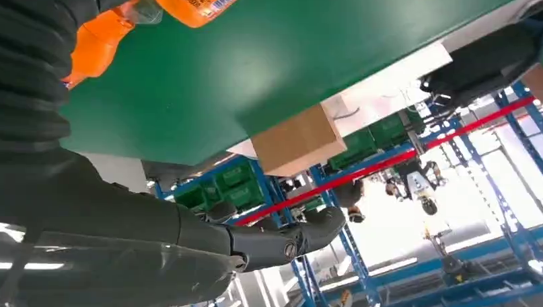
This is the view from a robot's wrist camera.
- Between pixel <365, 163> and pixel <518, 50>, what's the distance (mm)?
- 1506 millimeters
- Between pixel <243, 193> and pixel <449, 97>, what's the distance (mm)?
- 1749 millimeters
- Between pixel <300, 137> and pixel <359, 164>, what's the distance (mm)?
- 1594 millimeters
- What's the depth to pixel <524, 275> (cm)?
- 190.5 centimeters
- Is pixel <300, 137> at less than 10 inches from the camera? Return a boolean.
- false
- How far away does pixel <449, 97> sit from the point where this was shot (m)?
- 0.824 meters
